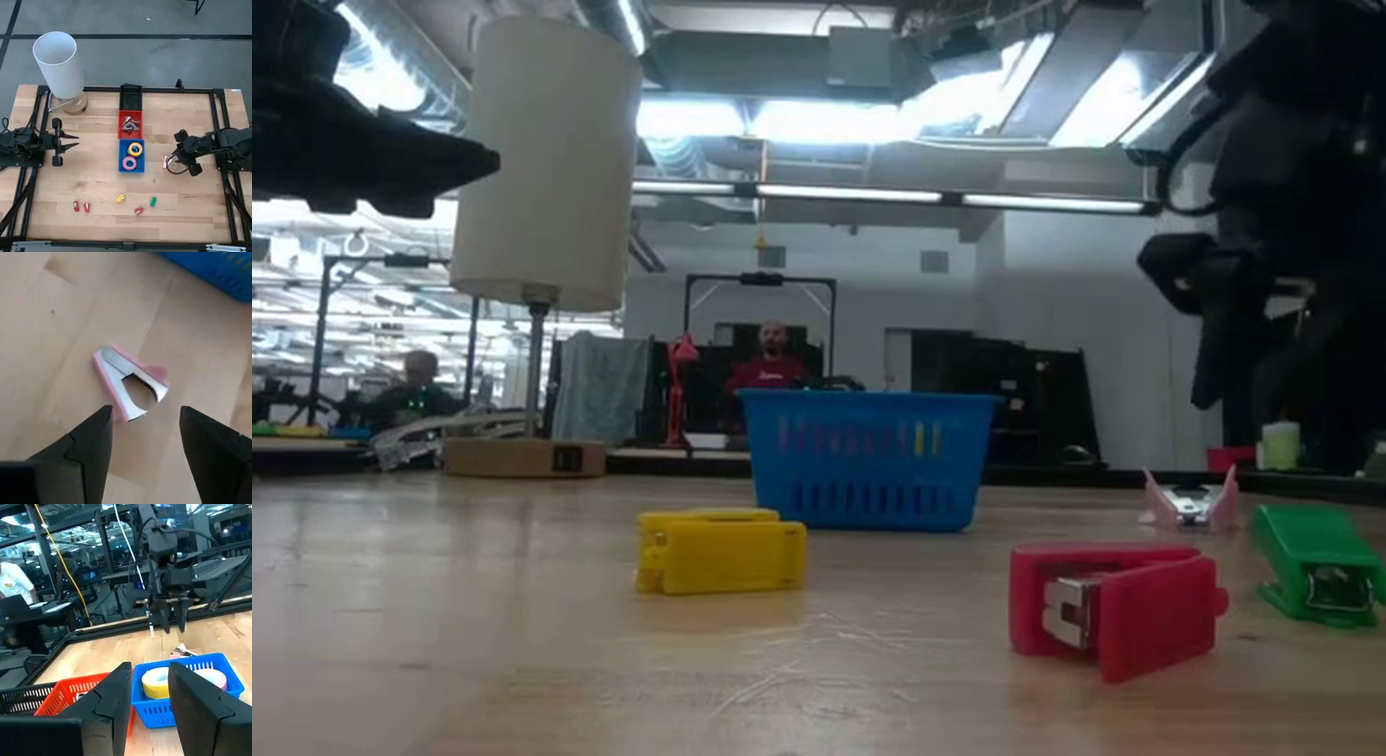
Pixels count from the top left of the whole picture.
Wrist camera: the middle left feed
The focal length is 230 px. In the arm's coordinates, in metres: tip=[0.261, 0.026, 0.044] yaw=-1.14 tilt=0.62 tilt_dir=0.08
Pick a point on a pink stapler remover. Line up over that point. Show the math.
Pink stapler remover: pixel (130, 383)
Going straight down, the gripper lands at: (122, 420)
Gap right in the picture ≈ 0.006 m
Gap up in the picture ≈ 0.028 m
Picture right, in the arm's axes = (cos(yaw), sin(yaw)) = (cos(-1.14), sin(-1.14)) = (0.418, -0.909)
Picture up, in the arm's axes = (-sin(yaw), cos(yaw)) = (0.909, 0.418)
Move = gap right × picture right + gap up × picture up = 0.006 × (0.418, -0.909) + 0.028 × (0.909, 0.418) = (0.028, 0.006) m
New position = tip + move = (0.261, 0.026) + (0.028, 0.006) = (0.289, 0.032) m
Distance to move = √(0.028² + 0.006²) = 0.029 m
Lined up before moving (within 0.02 m)? 0.029 ≥ 0.02, so no
